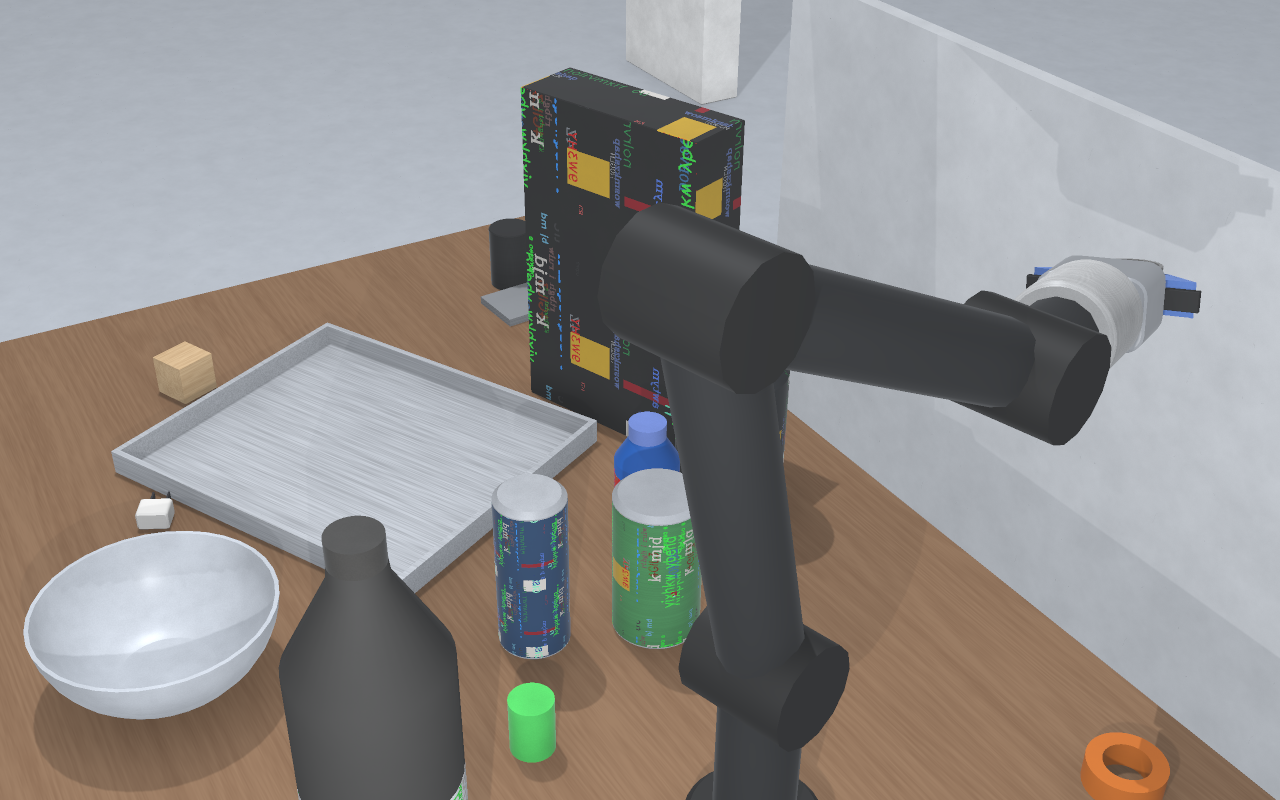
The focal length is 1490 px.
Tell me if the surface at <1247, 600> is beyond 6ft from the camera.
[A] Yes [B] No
B
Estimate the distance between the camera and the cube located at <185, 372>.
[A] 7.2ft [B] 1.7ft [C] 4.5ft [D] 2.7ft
C
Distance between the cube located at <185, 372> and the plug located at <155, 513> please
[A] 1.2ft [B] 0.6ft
B
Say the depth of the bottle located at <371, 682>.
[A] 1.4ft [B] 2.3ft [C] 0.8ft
B
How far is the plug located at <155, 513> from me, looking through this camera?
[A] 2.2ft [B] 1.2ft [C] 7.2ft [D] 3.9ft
D
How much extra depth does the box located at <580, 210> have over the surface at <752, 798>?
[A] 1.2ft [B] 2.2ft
A
